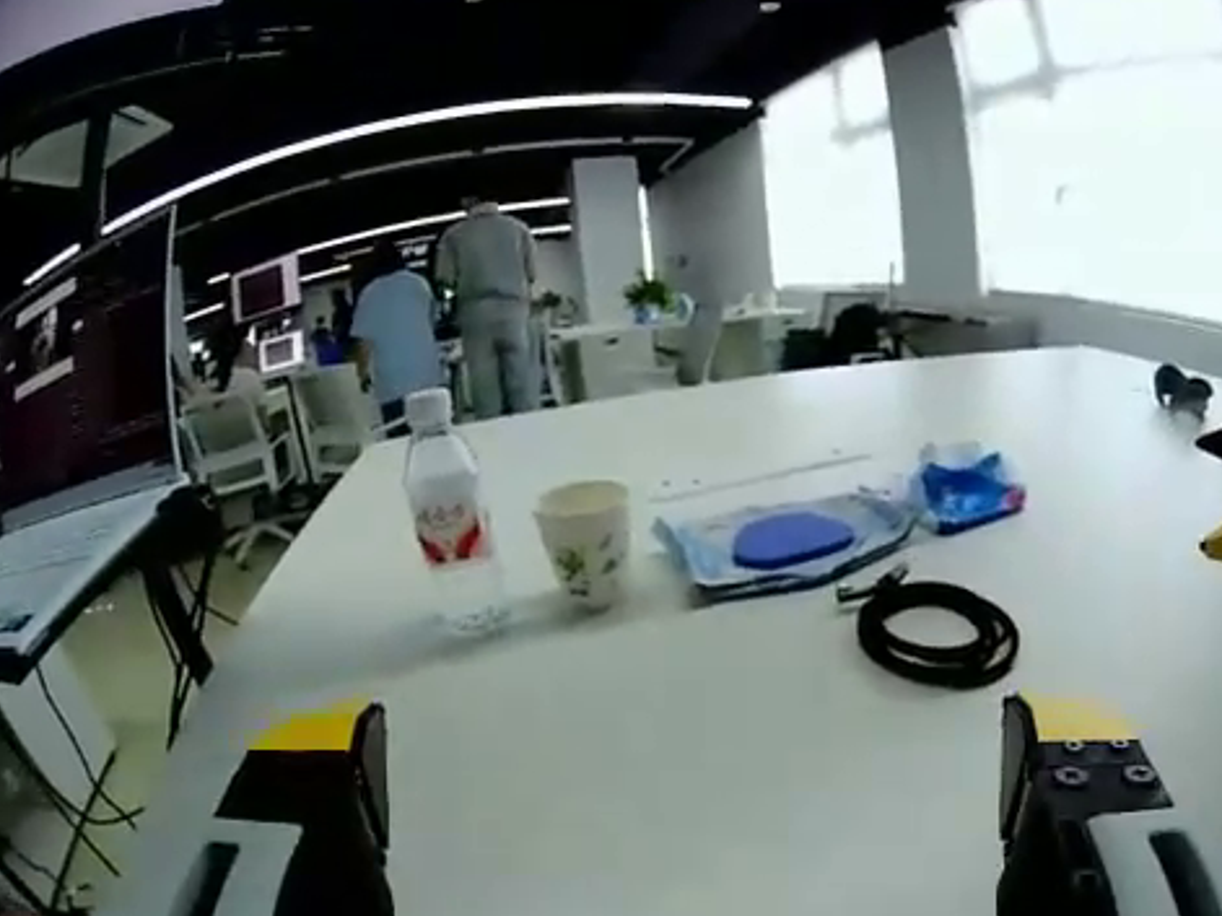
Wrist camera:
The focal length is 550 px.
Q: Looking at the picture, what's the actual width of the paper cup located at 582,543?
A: approximately 6.1 centimetres
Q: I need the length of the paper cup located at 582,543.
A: approximately 9.5 centimetres
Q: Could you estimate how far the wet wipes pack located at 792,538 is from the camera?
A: approximately 46.0 centimetres
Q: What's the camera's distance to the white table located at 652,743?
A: approximately 26.9 centimetres
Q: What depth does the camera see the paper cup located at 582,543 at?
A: approximately 37.6 centimetres
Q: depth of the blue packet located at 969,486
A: approximately 50.6 centimetres
